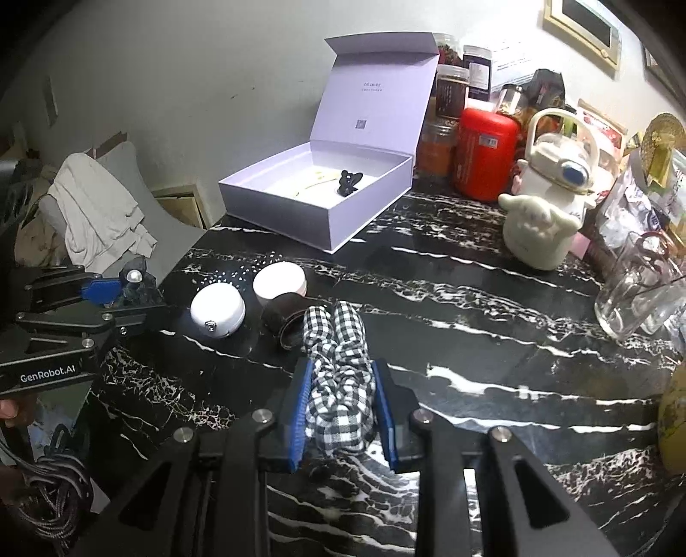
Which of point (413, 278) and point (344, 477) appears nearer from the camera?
point (344, 477)

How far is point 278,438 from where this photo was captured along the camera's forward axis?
6.8 cm

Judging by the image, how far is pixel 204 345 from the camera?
22.4 cm

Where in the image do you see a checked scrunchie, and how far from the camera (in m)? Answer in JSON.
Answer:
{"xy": [339, 377], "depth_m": 0.107}

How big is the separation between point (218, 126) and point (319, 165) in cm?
44.4

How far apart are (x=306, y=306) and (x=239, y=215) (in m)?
0.258

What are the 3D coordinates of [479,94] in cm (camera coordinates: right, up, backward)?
(26.1, 37.9, -33.4)

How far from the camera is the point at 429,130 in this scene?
1.248 ft

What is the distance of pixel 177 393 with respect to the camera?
0.189m

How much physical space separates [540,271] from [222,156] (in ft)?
2.905

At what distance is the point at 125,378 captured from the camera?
195 millimetres

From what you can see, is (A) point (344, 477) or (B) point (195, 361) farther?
(B) point (195, 361)

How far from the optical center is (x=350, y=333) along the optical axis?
0.136 metres

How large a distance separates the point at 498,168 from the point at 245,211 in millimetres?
404

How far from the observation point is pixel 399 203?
14.93 inches

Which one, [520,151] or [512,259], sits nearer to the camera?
[512,259]

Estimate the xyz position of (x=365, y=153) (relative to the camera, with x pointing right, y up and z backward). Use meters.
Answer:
(0.045, 0.254, -0.419)

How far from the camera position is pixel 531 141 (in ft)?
0.642
